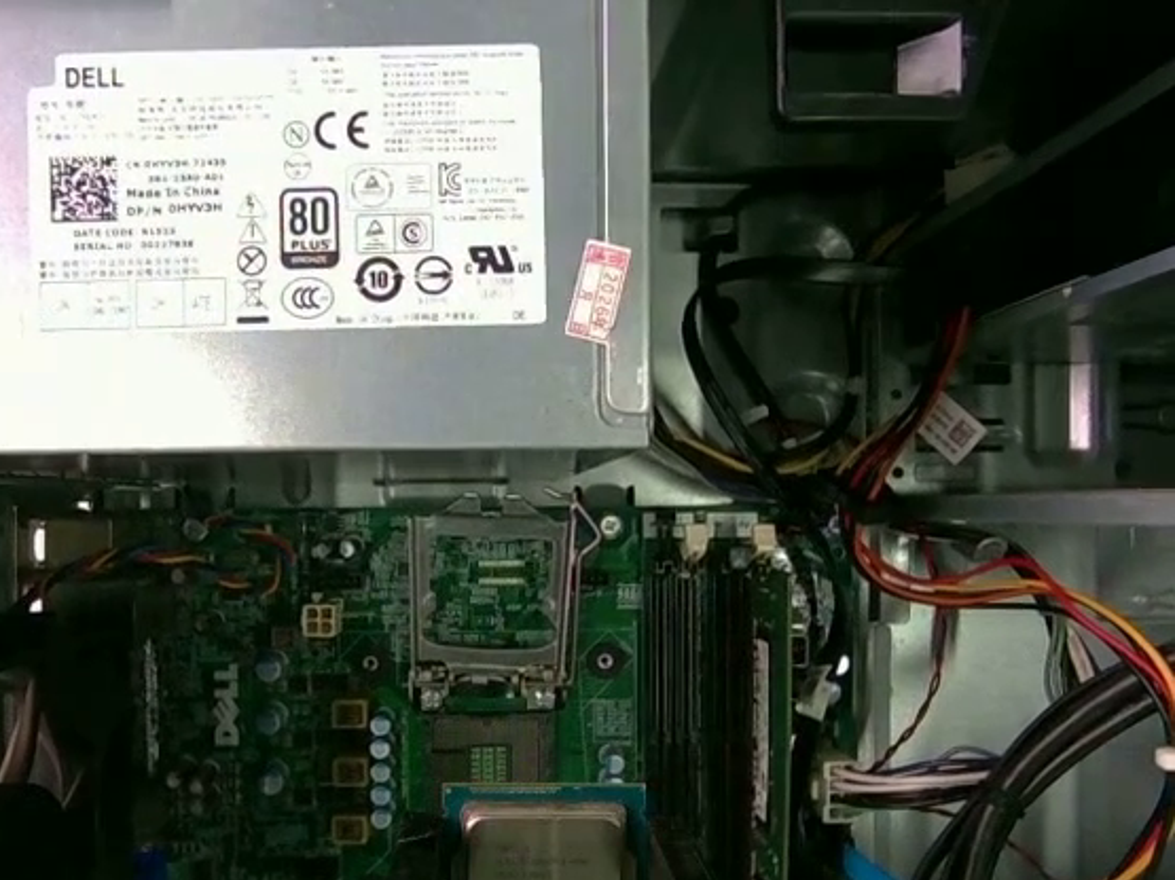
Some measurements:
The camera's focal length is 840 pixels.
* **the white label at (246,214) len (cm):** 7.7
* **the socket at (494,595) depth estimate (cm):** 26.7
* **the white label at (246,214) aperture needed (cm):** 4.2
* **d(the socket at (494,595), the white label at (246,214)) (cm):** 16.2
